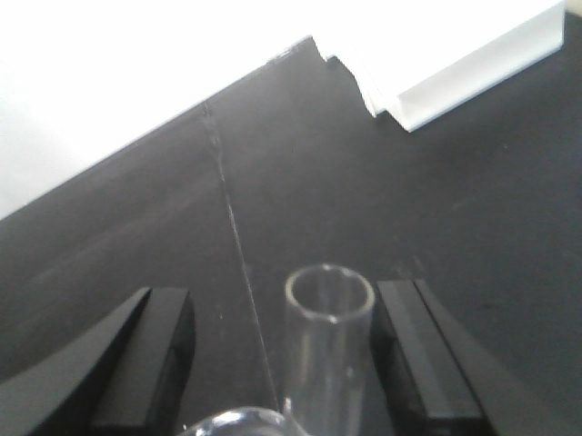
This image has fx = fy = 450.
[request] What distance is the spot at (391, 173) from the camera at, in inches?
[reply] 13.0 inches
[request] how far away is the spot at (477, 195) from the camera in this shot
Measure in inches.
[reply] 11.1 inches
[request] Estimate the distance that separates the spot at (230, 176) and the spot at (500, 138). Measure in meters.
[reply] 0.234 meters
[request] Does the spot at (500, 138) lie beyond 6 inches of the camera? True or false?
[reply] true
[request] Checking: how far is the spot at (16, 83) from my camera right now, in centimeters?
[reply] 51.8 centimeters
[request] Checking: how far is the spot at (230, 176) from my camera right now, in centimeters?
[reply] 42.9 centimeters
